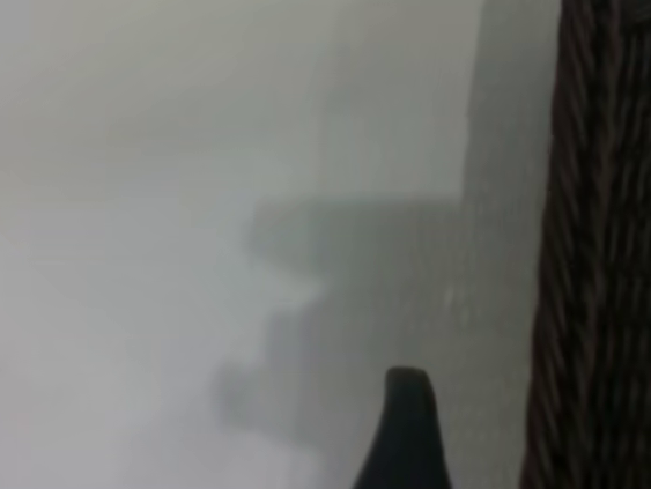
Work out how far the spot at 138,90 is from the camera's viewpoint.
328 millimetres
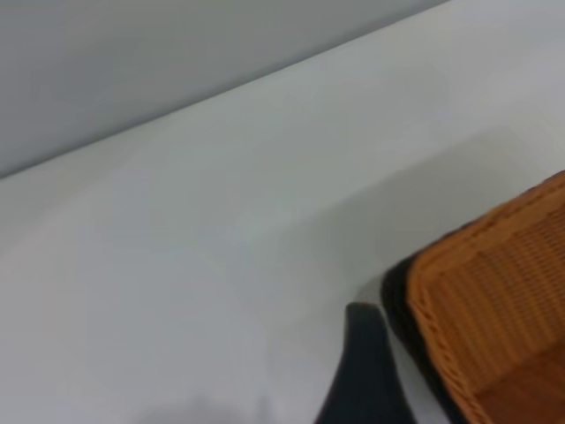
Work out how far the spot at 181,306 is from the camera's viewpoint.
607 millimetres
